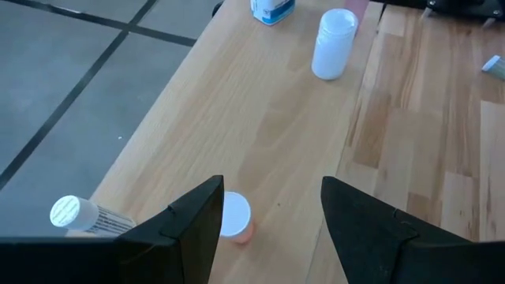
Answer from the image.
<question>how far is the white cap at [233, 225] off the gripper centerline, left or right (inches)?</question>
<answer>left: 0.9 in</answer>
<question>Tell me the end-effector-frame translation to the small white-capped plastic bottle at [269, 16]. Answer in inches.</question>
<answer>right: 0.3 in, up: 3.7 in, forward: 9.3 in</answer>
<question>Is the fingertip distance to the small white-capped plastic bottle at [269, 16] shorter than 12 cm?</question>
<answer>no</answer>
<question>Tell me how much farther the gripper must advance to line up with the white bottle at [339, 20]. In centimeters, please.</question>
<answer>15.6 cm</answer>
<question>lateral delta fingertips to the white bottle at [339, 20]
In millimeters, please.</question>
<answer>right: 66 mm</answer>
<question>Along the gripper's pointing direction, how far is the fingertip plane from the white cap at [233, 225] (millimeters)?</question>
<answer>26 mm</answer>
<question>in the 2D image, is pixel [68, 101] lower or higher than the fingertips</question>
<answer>higher</answer>
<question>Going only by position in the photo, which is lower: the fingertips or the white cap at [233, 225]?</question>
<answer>the white cap at [233, 225]</answer>
